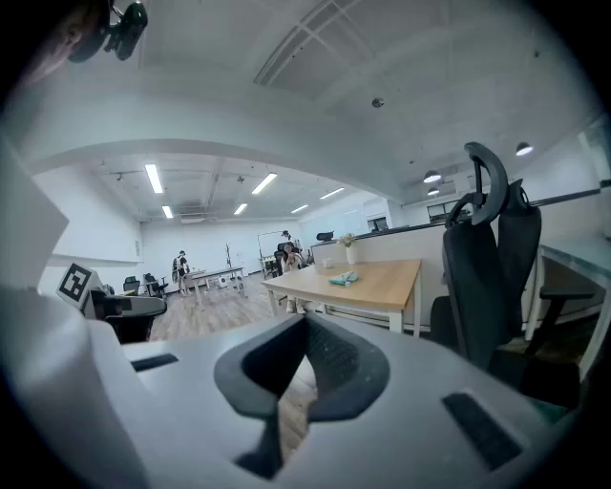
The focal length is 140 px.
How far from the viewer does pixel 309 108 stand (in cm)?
200.7

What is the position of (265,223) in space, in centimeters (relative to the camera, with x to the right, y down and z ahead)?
(-171.2, -76.4, 614.1)

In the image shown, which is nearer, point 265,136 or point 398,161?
point 265,136

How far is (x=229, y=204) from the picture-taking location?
540.2cm

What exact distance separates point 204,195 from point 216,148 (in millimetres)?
4056

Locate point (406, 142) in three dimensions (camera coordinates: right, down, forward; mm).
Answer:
(2814, -2741, 3024)

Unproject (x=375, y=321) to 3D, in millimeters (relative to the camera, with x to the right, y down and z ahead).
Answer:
(774, 876, 1357)

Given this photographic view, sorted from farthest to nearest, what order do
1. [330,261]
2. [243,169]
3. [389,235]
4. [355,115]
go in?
1. [243,169]
2. [355,115]
3. [330,261]
4. [389,235]

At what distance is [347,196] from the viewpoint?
578.1 centimetres

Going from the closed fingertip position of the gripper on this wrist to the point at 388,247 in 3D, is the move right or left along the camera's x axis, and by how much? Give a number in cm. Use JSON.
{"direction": "right", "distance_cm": 73.9}

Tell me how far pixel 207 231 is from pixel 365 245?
19.640ft

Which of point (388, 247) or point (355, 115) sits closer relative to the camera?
point (388, 247)

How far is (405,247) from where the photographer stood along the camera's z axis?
41.25 inches

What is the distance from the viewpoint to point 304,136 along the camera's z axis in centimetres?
188.6

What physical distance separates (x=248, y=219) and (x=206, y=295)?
354.2cm

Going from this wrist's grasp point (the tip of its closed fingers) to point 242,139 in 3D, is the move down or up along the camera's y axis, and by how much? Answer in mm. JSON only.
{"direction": "up", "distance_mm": 1131}

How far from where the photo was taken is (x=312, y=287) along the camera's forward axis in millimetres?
898

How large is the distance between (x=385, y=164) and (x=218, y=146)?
474.5 centimetres

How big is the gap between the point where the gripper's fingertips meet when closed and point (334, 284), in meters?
0.824

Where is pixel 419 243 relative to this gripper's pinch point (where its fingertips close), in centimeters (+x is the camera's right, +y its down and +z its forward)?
(91.3, -3.9, 85.1)

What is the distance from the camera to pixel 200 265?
16.050 ft

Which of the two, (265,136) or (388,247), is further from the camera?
(265,136)

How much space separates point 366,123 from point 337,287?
354.7 cm

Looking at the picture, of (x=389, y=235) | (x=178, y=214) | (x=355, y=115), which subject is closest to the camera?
(x=389, y=235)

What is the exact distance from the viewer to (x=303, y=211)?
20.325 feet

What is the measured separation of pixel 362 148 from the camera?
10.620 ft

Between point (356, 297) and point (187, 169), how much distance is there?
4.276m
